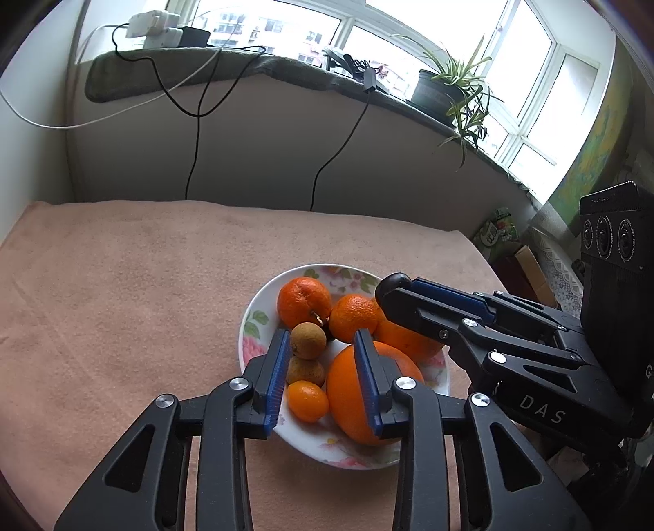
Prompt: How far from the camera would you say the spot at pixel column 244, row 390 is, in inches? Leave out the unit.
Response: 2.9

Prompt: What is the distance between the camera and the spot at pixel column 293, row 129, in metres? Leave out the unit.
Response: 0.366

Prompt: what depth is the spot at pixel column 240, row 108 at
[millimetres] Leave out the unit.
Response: 312

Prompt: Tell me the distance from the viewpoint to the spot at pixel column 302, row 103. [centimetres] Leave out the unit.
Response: 33.8

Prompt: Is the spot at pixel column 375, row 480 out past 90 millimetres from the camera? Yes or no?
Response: Yes

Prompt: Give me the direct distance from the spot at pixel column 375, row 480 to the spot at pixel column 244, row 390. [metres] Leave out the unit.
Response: 0.145

